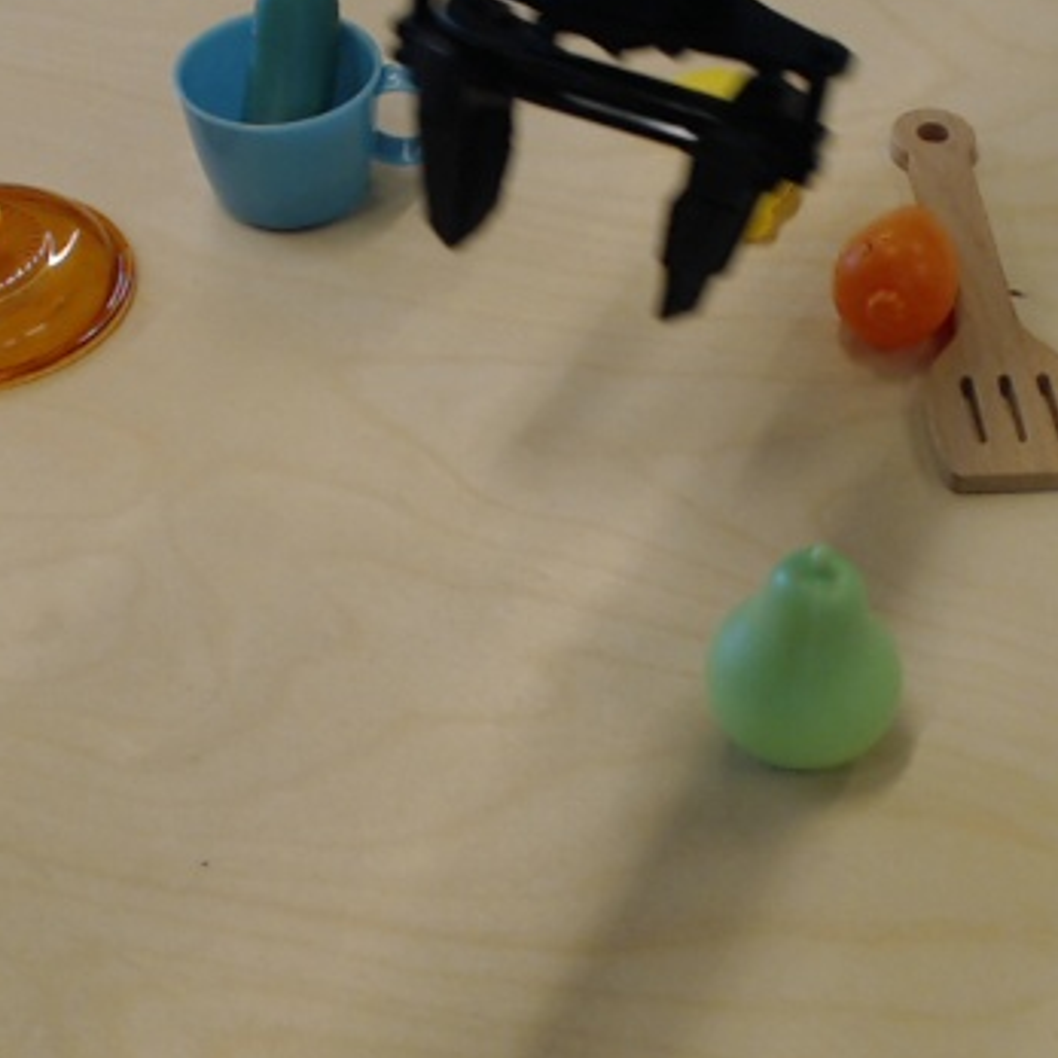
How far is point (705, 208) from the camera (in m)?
0.399
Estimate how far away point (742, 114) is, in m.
0.392
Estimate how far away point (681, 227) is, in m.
0.405
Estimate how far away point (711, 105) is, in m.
0.402
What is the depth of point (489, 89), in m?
0.417
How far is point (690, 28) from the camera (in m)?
0.388
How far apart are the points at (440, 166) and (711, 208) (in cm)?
6.6
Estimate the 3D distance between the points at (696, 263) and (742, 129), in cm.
3.3
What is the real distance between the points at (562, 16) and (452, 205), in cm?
5.7
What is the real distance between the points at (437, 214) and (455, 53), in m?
0.042
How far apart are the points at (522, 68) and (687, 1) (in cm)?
4.0
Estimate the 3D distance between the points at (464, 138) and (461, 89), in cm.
1.2
